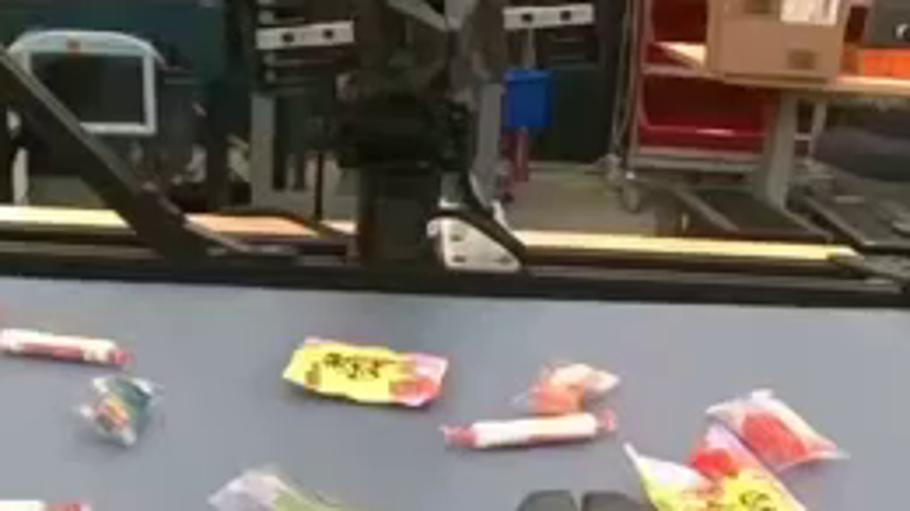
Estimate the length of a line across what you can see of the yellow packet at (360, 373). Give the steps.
Actual size ≈ 8.0 cm
Endpoints: (293, 364), (439, 384)
Size in the image = sqrt((439 - 293)^2 + (384 - 364)^2) = 147 px
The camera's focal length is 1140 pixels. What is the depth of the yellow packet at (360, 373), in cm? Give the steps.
Depth = focal length * actual size / size in the image = 1140 * 8.0 / 147 = 62.0 cm
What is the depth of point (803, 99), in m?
3.056
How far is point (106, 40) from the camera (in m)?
2.538
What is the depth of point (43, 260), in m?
0.732
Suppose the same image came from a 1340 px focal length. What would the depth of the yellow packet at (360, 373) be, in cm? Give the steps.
Depth = focal length * actual size / size in the image = 1340 * 8.0 / 147 = 72.9 cm
